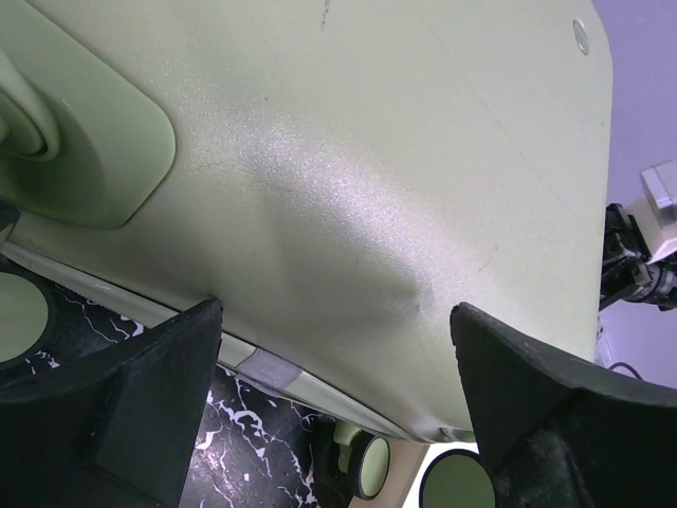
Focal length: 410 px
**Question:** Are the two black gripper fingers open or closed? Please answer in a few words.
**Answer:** Open, spread apart

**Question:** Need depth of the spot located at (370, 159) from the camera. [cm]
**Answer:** 14.4

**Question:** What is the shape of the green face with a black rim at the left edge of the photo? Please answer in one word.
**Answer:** Round

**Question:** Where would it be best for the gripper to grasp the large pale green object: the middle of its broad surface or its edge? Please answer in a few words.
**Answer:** By its edge

